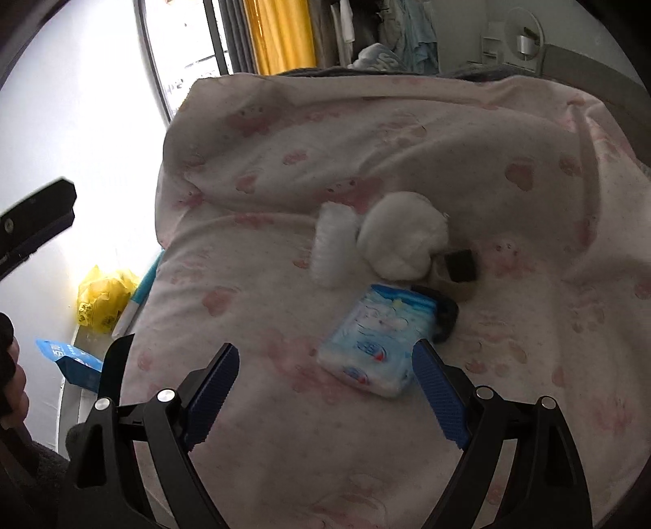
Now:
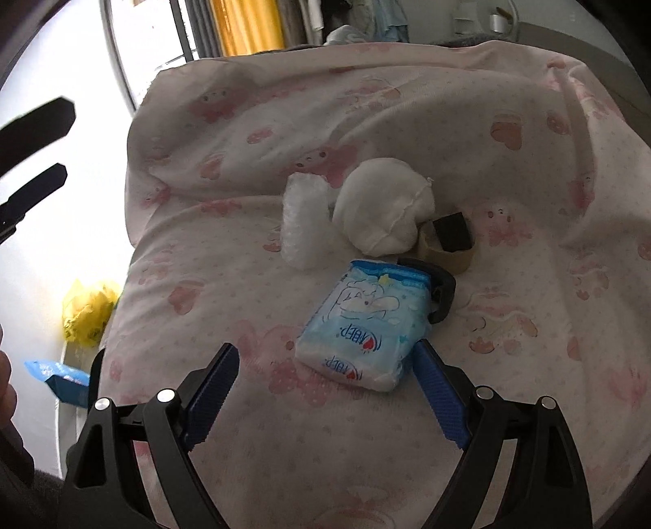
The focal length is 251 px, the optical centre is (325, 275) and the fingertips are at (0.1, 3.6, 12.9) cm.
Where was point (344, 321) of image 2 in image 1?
[361, 336]
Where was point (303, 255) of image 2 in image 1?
[329, 275]
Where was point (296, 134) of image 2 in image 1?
[329, 161]
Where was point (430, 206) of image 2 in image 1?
[444, 240]
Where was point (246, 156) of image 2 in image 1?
[281, 176]
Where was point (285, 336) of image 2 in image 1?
[309, 344]
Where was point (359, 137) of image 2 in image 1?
[386, 171]
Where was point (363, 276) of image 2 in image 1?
[380, 299]
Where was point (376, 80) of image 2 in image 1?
[406, 115]
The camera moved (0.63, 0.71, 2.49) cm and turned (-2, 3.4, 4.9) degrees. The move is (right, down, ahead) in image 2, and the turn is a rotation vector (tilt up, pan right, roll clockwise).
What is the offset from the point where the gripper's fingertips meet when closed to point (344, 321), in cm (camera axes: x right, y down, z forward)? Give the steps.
In image 1: (361, 336)
Lens distortion: small
With the camera's turn undone = (361, 336) rotated by (2, -3.4, -4.9) degrees = (350, 324)
Disparity in x = 350 - 344 = 6 px, too small to triangulate
Depth ≈ 12.4 cm
Right of the camera = (x - centre x) · depth / focal length = (344 - 325) · 12.4 / 251 = 0.9 cm
Down from the camera = (y - centre y) · depth / focal length = (321 - 275) · 12.4 / 251 = 2.3 cm
Offset = (right, down, depth) - fingertips = (0.9, 2.3, 12.4) - (0.1, 3.6, 12.9) = (0.8, -1.3, -0.5) cm
Between the fingers? maybe
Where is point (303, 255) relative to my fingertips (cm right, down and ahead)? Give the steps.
In image 1: (329, 275)
Lens distortion: small
With the camera's turn undone = (329, 275) rotated by (2, -3.4, -4.9) degrees = (314, 267)
Disparity in y = 267 - 255 = 12 px
Pixels from centre = 267 - 275 = -8 px
Depth = (focal length · move down - pixels from centre · move ahead) / disparity = (251 · 0.71 - (-8) · 2.49) / 12 = (178.21 - (-19.92)) / 12 = 198.13 / 12 = 16.5 cm
Right of the camera = (x - centre x) · depth / focal length = (303 - 325) · 16.5 / 251 = -1.4 cm
Down from the camera = (y - centre y) · depth / focal length = (255 - 275) · 16.5 / 251 = -1.3 cm
Offset = (right, down, depth) - fingertips = (-1.4, -1.3, 16.5) - (0.1, 3.6, 12.9) = (-1.5, -4.9, 3.6) cm
Between the fingers? no
